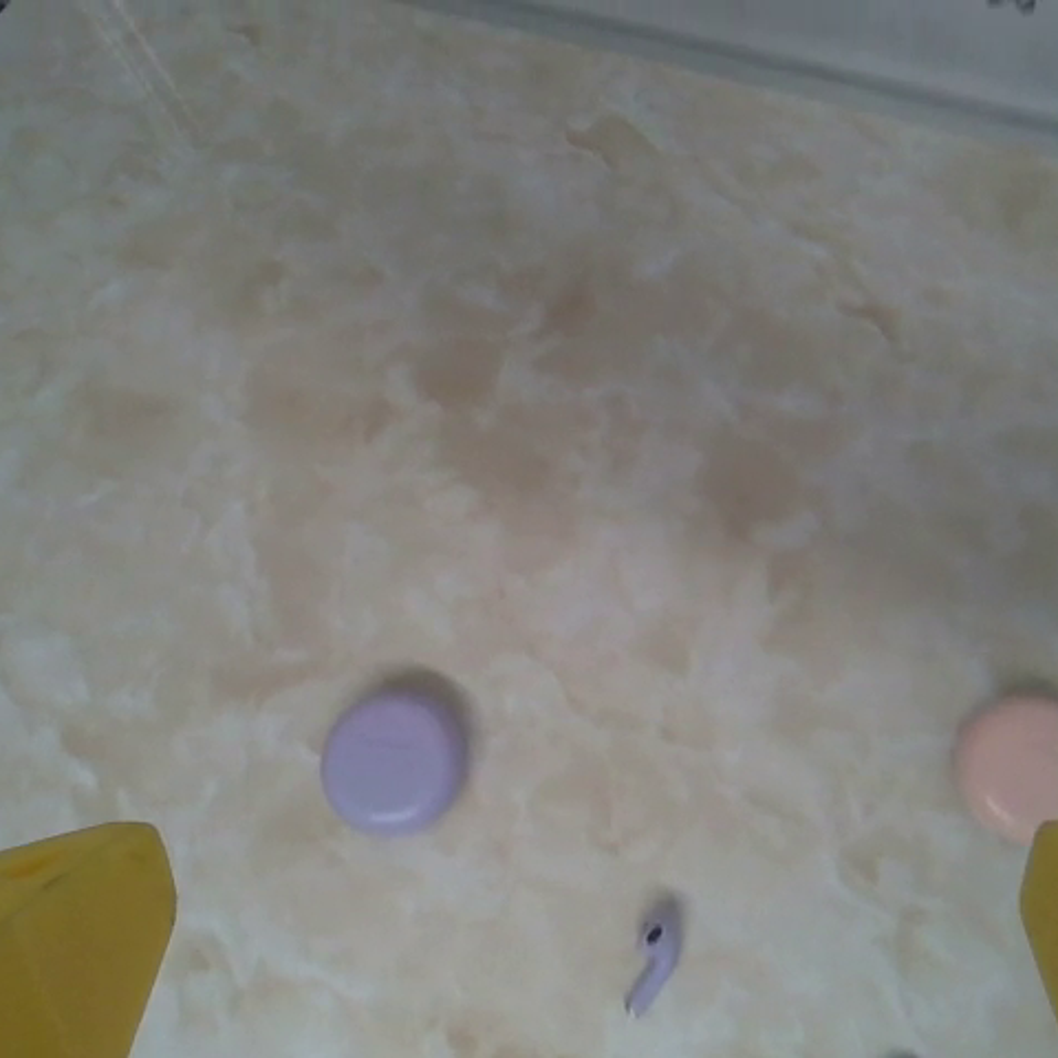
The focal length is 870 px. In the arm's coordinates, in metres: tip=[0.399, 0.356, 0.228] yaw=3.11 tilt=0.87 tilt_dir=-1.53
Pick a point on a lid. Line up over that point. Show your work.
Lid: pixel (395, 750)
Spot straight below the gripper: (653, 900)
Error right in the image ≈ -0.086 m
Error up in the image ≈ 0.048 m
Image right, in the arm's axes = (cos(yaw), sin(yaw)) = (cos(3.11), sin(3.11)) = (-1.000, 0.032)
Image up, in the arm's axes = (-sin(yaw), cos(yaw)) = (-0.032, -1.000)
Move = error right × image right + error up × image up = -0.086 × (-1.000, 0.032) + 0.048 × (-0.032, -1.000) = (0.084, -0.051) m
New position = tip + move = (0.399, 0.356) + (0.084, -0.051) = (0.483, 0.305) m
Distance to move = √(0.084² + (-0.051)²) = 0.098 m
Lined up already (within 0.02 m)? 0.098 ≥ 0.02, so no
